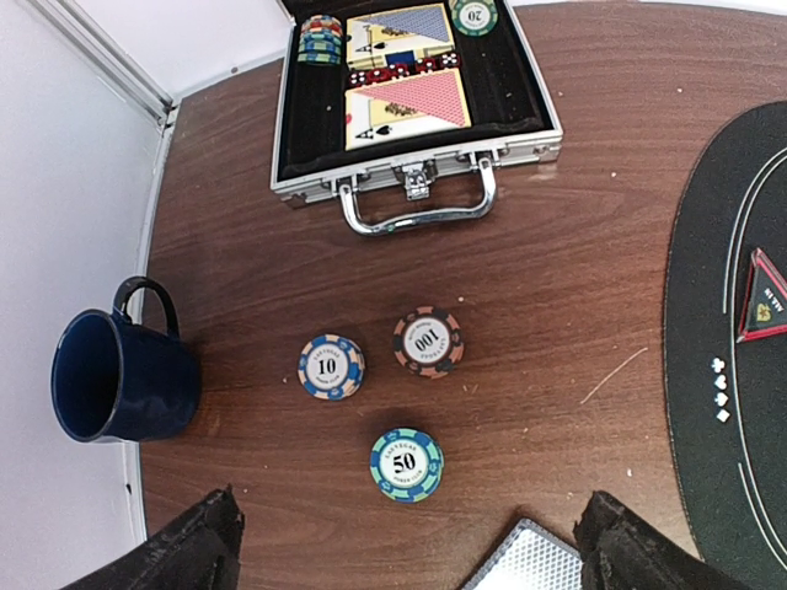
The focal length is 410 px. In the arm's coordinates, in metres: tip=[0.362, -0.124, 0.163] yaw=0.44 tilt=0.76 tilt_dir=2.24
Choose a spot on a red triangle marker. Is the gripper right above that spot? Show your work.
Red triangle marker: at (765, 301)
Going straight down, the gripper lands at: (459, 471)
Error right in the image: about 0.217 m
Error up in the image: about 0.091 m
Image right, in the arm's axes = (cos(yaw), sin(yaw)) = (cos(0.44), sin(0.44)) = (0.905, 0.426)
Image up, in the arm's axes = (-sin(yaw), cos(yaw)) = (-0.426, 0.905)
Move = error right * image right + error up * image up = 0.217 * (0.905, 0.426) + 0.091 * (-0.426, 0.905) = (0.158, 0.175) m
Target = tip + move = (0.362, -0.124) + (0.158, 0.175) = (0.520, 0.051) m
Distance to move = sqrt(0.158^2 + 0.175^2) = 0.236 m
Lined up (within 0.02 m)? 0.236 >= 0.02, so no
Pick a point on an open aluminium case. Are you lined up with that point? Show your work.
Open aluminium case: at (412, 184)
Going straight down, the gripper lands at: (459, 471)
Error right in the image: about -0.024 m
Error up in the image: about 0.179 m
Image right, in the arm's axes = (cos(yaw), sin(yaw)) = (cos(0.44), sin(0.44)) = (0.905, 0.426)
Image up, in the arm's axes = (-sin(yaw), cos(yaw)) = (-0.426, 0.905)
Move = error right * image right + error up * image up = -0.024 * (0.905, 0.426) + 0.179 * (-0.426, 0.905) = (-0.098, 0.152) m
Target = tip + move = (0.362, -0.124) + (-0.098, 0.152) = (0.264, 0.028) m
Distance to move = sqrt((-0.098)^2 + 0.152^2) = 0.181 m
Lined up (within 0.02 m)? 0.181 >= 0.02, so no
